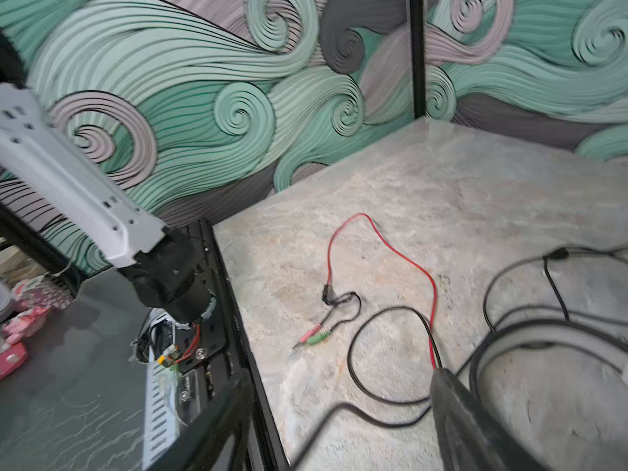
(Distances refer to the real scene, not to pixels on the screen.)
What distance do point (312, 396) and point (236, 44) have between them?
655 millimetres

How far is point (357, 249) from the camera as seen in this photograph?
48.4 centimetres

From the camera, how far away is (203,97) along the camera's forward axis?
24.31 inches

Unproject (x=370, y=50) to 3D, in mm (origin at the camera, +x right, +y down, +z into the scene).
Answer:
(158, -478, 712)

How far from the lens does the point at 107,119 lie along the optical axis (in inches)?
22.58

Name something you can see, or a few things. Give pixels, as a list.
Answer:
- red cable (329, 265)

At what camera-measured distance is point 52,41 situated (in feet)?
1.634

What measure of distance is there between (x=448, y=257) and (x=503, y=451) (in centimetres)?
39.2

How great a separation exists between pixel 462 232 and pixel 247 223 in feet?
1.537

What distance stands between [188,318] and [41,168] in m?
0.249

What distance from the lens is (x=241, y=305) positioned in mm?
471

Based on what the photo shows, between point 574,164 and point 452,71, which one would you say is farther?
point 452,71

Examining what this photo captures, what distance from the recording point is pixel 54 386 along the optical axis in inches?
18.34

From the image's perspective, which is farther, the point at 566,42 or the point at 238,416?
the point at 566,42

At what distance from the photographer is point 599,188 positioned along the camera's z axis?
0.411 m

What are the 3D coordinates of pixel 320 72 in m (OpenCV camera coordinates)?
(0.021, -0.400, 0.689)

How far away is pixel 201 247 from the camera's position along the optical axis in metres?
0.636

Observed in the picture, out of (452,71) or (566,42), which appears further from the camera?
(452,71)
